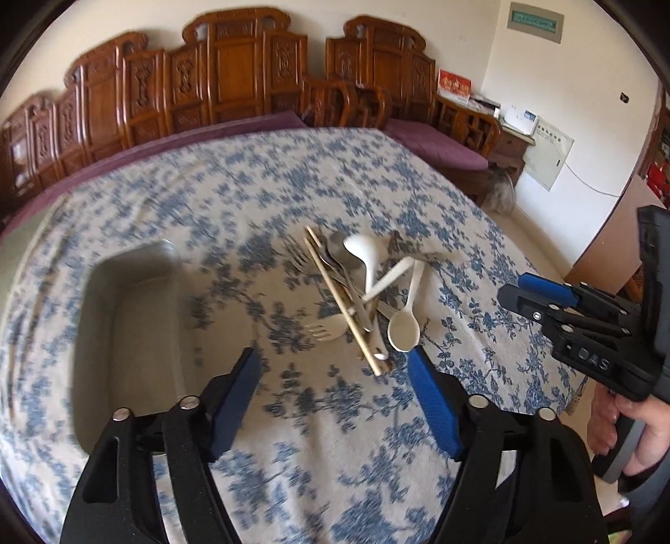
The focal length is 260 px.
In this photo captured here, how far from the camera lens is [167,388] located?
18.5 cm

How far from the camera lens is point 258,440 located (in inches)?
6.86

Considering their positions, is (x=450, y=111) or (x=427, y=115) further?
(x=427, y=115)

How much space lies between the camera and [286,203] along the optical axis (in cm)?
37.2

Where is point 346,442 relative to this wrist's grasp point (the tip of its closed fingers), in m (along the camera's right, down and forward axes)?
(0.010, 0.093, 0.051)

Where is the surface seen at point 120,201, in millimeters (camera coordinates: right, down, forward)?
(-422, -165, 356)

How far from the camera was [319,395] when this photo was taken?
0.676 ft

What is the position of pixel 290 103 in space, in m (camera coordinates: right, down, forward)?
(-0.218, -0.895, 1.030)

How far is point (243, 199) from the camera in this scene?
14.61 inches

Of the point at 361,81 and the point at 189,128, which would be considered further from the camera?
the point at 361,81

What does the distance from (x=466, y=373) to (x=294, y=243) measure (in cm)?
25.0

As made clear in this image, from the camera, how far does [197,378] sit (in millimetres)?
198

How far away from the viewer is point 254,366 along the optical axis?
0.107 metres

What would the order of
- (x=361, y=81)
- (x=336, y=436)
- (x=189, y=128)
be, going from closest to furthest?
(x=336, y=436), (x=189, y=128), (x=361, y=81)

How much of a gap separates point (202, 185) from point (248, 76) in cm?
94.7

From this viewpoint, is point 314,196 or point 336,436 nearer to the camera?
point 336,436

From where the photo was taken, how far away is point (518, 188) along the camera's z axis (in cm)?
138.7

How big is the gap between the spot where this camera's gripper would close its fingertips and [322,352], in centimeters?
10.5

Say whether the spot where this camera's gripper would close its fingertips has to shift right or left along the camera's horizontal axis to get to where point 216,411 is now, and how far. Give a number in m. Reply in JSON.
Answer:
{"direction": "left", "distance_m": 0.038}

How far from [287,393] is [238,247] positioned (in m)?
0.190

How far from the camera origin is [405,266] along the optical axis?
277 mm

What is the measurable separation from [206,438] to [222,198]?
38.8cm

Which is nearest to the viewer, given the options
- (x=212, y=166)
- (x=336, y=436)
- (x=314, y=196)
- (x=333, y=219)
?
(x=336, y=436)

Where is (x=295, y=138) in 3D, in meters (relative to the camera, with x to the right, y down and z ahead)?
(-0.098, -0.365, 0.562)

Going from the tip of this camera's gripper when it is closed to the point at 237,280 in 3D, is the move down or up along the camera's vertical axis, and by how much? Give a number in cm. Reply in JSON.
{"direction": "up", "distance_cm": 3.9}

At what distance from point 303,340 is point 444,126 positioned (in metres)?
1.550

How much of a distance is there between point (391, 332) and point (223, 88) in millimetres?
1285
